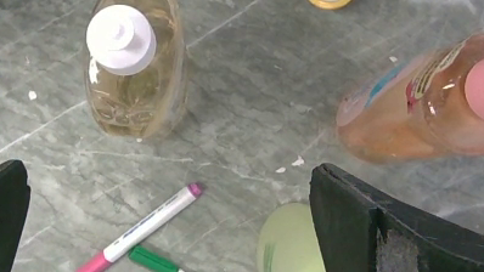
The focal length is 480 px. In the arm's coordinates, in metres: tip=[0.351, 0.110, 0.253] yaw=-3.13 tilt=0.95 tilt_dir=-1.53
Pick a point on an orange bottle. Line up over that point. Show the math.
Orange bottle: at (462, 98)
Where the gripper would land: (198, 154)
Gap right in the image ≈ 0.126 m
Gap up in the image ≈ 0.029 m
Image right, in the arm's axes = (cos(yaw), sin(yaw)) = (cos(-3.13), sin(-3.13)) = (-1.000, -0.012)
Image up, in the arm's axes = (-sin(yaw), cos(yaw)) = (0.012, -1.000)
Move = gap right × image right + gap up × image up = 0.126 × (-1.000, -0.012) + 0.029 × (0.012, -1.000) = (-0.126, -0.031) m
New position = tip + move = (0.351, 0.110) + (-0.126, -0.031) = (0.225, 0.079) m
Length of the move = √((-0.126)² + (-0.031)²) = 0.130 m
Lined up to begin with (within 0.02 m)? 0.130 ≥ 0.02, so no
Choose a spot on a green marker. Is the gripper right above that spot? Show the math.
Green marker: at (141, 255)
Where the gripper would land: (198, 154)
Gap right in the image ≈ -0.045 m
Gap up in the image ≈ -0.079 m
Image right, in the arm's axes = (cos(yaw), sin(yaw)) = (cos(-3.13), sin(-3.13)) = (-1.000, -0.012)
Image up, in the arm's axes = (-sin(yaw), cos(yaw)) = (0.012, -1.000)
Move = gap right × image right + gap up × image up = -0.045 × (-1.000, -0.012) + (-0.079) × (0.012, -1.000) = (0.044, 0.080) m
New position = tip + move = (0.351, 0.110) + (0.044, 0.080) = (0.395, 0.190) m
Length of the move = √(0.044² + 0.080²) = 0.091 m
Lined up (within 0.02 m)? 0.091 ≥ 0.02, so no
